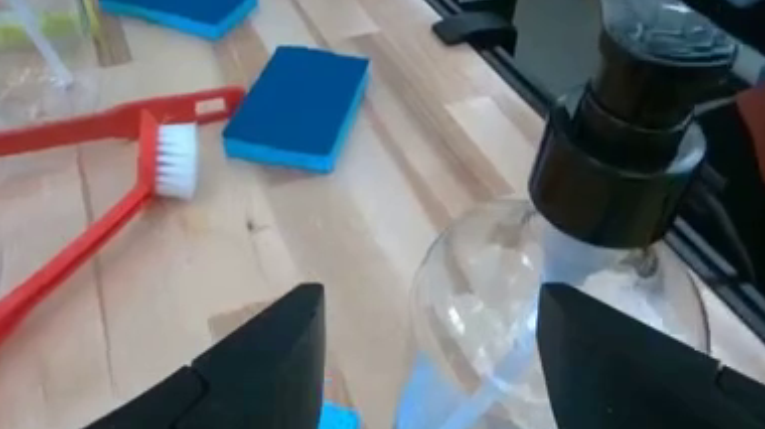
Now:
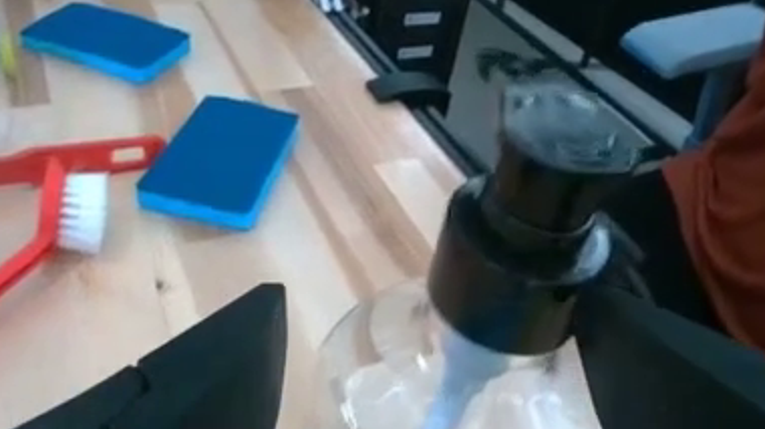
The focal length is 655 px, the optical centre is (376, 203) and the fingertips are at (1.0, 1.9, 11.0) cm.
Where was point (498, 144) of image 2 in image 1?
[598, 46]
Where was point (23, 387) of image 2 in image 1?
[139, 321]
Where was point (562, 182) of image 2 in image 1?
[665, 77]
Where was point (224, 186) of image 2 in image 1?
[303, 131]
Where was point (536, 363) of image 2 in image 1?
[634, 256]
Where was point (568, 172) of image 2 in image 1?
[670, 66]
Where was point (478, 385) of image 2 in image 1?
[578, 281]
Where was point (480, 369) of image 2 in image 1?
[579, 266]
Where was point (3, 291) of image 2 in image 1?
[110, 235]
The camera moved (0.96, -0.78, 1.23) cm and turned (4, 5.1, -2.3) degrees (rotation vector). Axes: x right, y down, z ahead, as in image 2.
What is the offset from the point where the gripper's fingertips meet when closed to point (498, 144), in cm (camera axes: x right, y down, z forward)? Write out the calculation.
In image 1: (598, 46)
Lens distortion: small
Without the rotation = (598, 46) rotated by (-4, -5.1, 2.3) degrees = (537, 105)
Disparity in x = 537 - 498 = 39 px
Pixels from centre = 537 - 376 = 161 px
Depth = (focal length · move right - pixels from centre · move ahead) / disparity = (655 · 0.96 - 161 · 1.23) / 39 = (628.8 - 198.03) / 39 = 430.77 / 39 = 11.0 cm
Right of the camera = (x - centre x) · depth / focal length = (498 - 376) · 11.0 / 655 = 2.0 cm
Down from the camera = (y - centre y) · depth / focal length = (144 - 203) · 11.0 / 655 = -1.0 cm
Offset = (right, down, depth) - fingertips = (2.0, -1.0, 11.0) - (1.0, 1.9, 11.0) = (1.0, -2.9, 0.0) cm
Would closing now pinch that exact spot? no
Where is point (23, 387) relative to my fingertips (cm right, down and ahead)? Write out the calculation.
In image 1: (139, 321)
Lens distortion: small
Without the rotation = (139, 321) rotated by (-4, -5.1, 2.3) degrees = (61, 363)
Disparity in x = 61 - 23 = 38 px
Pixels from centre = 61 - 376 = -315 px
Depth = (focal length · move right - pixels from centre · move ahead) / disparity = (655 · 0.96 - (-315) · 1.23) / 38 = (628.8 - (-387.45)) / 38 = 1016.25 / 38 = 26.7 cm
Right of the camera ≈ -14.5 cm
Down from the camera ≈ 7.6 cm
Offset = (right, down, depth) - fingertips = (-14.5, 7.6, 26.7) - (1.0, 1.9, 11.0) = (-15.5, 5.7, 15.7) cm
Would closing now pinch that exact spot? no
